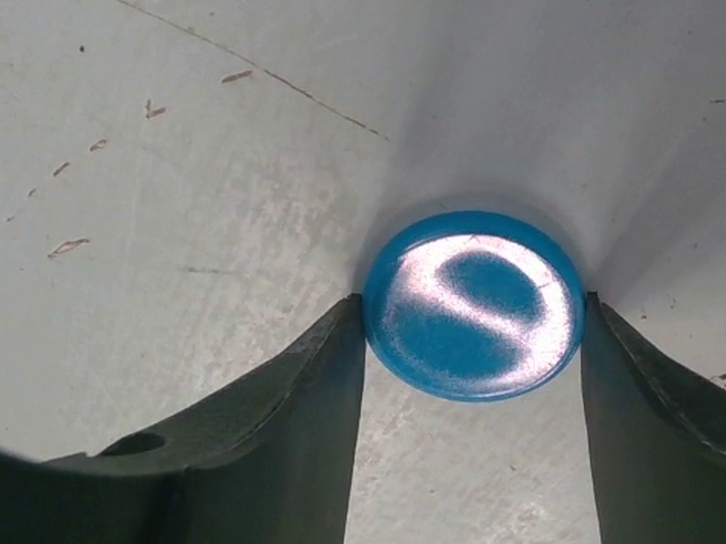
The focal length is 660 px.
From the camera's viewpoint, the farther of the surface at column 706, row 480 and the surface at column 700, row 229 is the surface at column 700, row 229.
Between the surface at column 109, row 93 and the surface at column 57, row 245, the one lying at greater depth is the surface at column 57, row 245.
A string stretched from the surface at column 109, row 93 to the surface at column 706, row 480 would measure 4.9 in.
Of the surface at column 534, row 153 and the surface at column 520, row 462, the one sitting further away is the surface at column 520, row 462.
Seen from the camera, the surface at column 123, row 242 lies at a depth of 6.2 in.
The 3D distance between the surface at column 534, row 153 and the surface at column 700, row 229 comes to 1.5 in.
